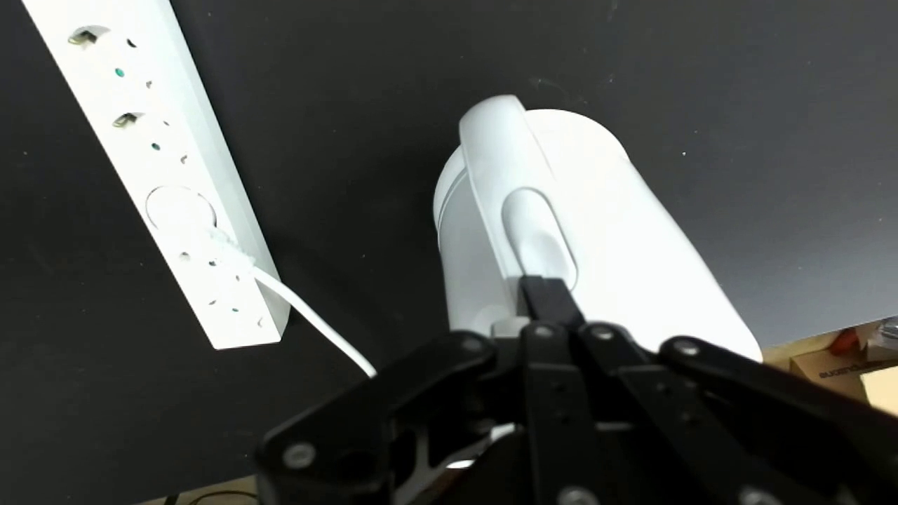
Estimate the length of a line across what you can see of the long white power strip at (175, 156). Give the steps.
True size ≈ 6.0 cm
Edge pixels: (124, 185), (220, 132)
Apparent size = √((220 - 124)² + (185 - 132)²) = 110 px
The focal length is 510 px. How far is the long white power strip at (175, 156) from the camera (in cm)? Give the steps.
Distance = focal length × true size / apparent size = 510 × 6.0 / 110 = 27.8 cm
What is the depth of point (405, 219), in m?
0.356
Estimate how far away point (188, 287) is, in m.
0.335
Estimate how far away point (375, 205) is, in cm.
34.8
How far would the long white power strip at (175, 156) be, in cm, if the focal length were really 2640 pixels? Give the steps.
Distance = focal length × true size / apparent size = 2640 × 6.0 / 110 = 144.0 cm
